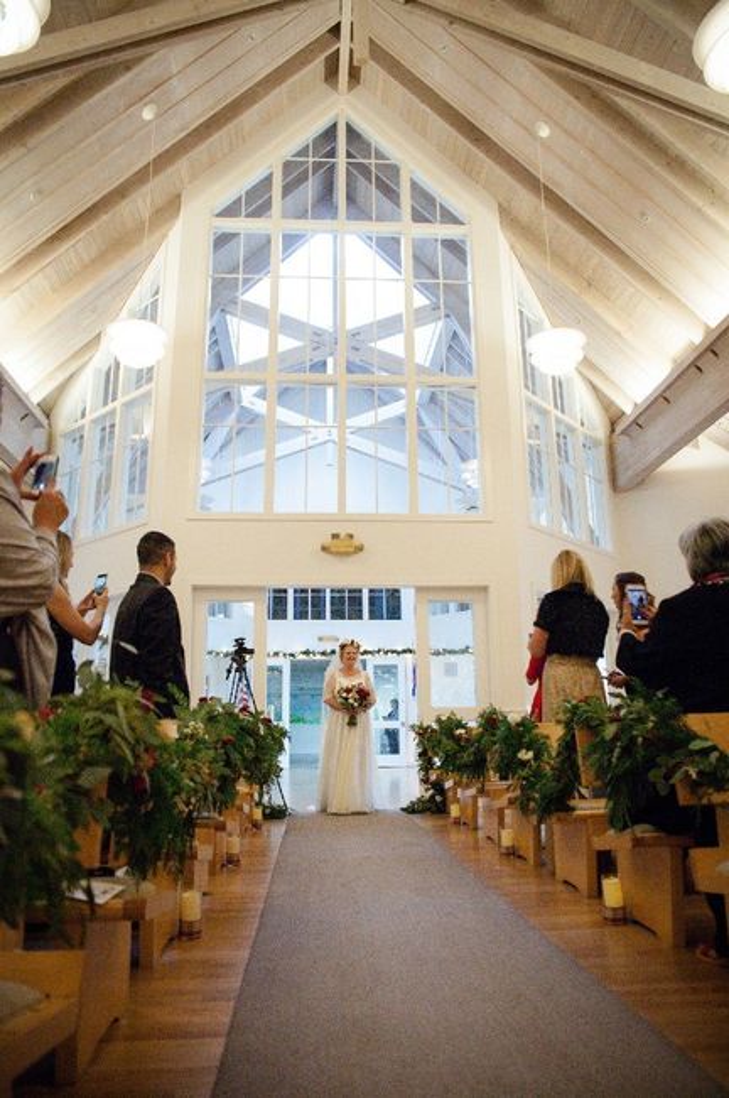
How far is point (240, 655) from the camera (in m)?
6.51
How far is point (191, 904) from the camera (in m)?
2.60
